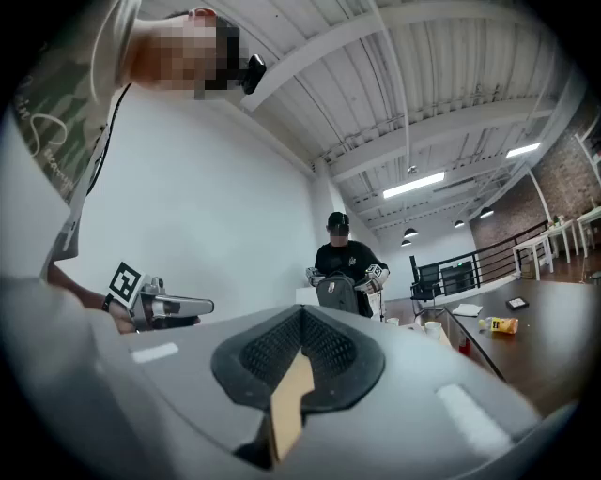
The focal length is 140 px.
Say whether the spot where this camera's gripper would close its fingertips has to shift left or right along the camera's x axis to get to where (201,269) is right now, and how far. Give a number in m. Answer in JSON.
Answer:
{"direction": "left", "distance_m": 0.514}

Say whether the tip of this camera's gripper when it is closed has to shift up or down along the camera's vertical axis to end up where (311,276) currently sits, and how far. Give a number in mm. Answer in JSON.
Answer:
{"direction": "down", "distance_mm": 248}

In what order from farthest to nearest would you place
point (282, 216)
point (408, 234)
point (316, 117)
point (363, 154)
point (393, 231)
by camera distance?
point (393, 231) → point (408, 234) → point (363, 154) → point (316, 117) → point (282, 216)

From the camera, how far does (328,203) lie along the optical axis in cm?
185.9

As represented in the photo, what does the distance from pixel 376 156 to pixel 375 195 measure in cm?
199.3

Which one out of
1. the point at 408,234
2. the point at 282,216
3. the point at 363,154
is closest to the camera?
the point at 282,216

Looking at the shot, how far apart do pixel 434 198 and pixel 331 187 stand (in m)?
3.903

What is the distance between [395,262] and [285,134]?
5283mm

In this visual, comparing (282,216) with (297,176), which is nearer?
(282,216)

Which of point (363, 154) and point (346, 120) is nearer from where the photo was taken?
point (346, 120)

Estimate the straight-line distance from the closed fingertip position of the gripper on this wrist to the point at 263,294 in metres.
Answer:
0.892

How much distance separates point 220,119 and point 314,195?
1.464 m

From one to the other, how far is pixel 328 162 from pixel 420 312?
3.557 meters

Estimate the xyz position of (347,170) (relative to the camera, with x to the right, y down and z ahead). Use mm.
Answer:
(669, -1029, 2008)

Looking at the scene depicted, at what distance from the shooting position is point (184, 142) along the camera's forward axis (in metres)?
0.642

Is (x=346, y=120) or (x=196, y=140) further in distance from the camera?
(x=346, y=120)

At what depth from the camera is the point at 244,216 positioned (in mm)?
941

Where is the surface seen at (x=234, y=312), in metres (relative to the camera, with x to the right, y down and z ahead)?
(-0.389, 0.422, 0.692)

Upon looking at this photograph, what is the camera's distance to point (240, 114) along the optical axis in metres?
0.992

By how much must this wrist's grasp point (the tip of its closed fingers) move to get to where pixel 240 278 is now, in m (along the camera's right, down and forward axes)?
(-0.373, 0.198, 0.687)

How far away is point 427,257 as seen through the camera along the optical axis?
4.125m

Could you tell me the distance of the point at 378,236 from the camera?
5.206 meters

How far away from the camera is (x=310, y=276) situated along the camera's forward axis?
108.9 centimetres

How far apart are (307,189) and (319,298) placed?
1.452 m

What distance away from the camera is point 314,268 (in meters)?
1.125

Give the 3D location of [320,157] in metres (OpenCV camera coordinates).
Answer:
(0.266, -1.283, 2.115)

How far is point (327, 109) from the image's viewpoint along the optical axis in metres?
1.371
